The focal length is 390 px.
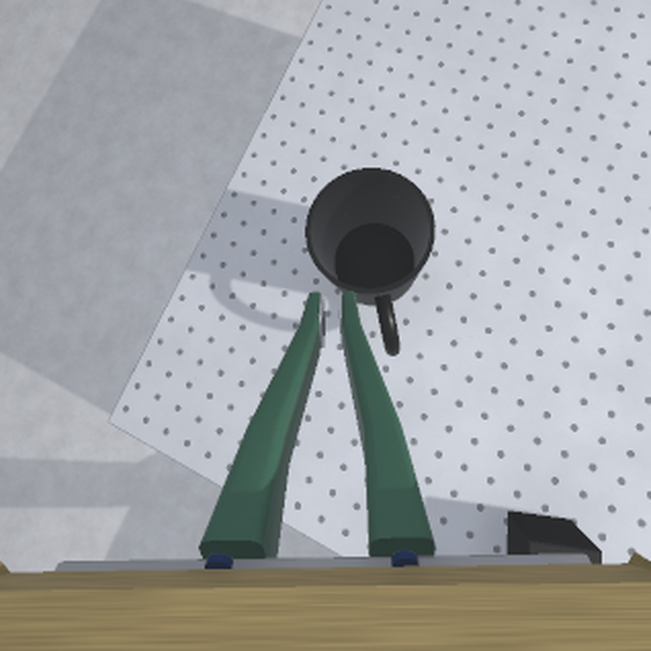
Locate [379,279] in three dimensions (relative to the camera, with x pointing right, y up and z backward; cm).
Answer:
(4.5, 4.3, -31.3)

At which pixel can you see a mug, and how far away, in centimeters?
(371, 240), 31.4 centimeters

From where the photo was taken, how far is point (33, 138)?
1.185 meters

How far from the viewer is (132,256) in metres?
1.134

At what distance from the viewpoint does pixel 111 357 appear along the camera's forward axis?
1141 millimetres

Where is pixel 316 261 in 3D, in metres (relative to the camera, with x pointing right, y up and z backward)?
(-0.005, 0.039, -0.212)

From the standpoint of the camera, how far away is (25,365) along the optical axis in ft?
3.872

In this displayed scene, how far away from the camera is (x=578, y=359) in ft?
0.969

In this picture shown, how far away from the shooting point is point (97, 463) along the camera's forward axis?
1146 mm

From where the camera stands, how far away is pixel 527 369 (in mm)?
301

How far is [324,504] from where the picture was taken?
1.068ft
